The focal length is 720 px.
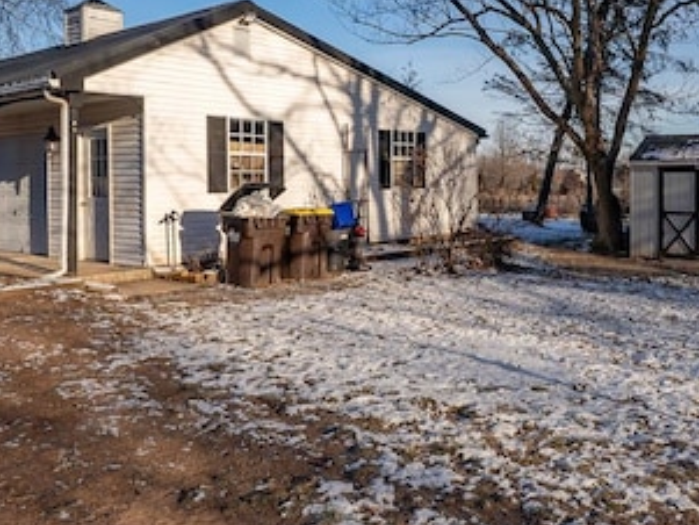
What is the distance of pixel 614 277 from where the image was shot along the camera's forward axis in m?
12.8

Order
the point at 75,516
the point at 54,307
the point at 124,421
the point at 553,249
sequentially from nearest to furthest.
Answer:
the point at 75,516, the point at 124,421, the point at 54,307, the point at 553,249

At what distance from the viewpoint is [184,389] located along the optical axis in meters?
6.30

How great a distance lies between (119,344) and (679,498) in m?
5.95

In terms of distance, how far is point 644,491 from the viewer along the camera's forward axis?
3.80m

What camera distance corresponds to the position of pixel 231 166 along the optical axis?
13.6m

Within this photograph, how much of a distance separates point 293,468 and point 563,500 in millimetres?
1588

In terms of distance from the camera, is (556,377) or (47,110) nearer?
(556,377)

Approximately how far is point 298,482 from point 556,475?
4.75 ft

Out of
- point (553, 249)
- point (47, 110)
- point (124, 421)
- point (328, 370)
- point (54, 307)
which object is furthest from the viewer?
point (553, 249)

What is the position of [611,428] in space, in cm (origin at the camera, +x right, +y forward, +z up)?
(178, 477, -112)

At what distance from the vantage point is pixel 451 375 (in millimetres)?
6286

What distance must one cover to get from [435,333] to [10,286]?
6583 millimetres

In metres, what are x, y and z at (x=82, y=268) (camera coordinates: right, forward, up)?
(-4.30, 13.06, -0.02)

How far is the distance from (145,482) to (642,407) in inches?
132

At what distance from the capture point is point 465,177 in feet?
58.2

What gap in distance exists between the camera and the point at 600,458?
4280mm

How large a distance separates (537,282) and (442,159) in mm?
5906

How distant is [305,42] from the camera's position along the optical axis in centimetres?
1442

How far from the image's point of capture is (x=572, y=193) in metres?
42.3

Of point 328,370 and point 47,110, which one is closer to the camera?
point 328,370

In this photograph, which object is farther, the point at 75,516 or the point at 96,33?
the point at 96,33

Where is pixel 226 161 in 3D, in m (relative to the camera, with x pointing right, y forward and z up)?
(-2.12, 13.46, 1.86)
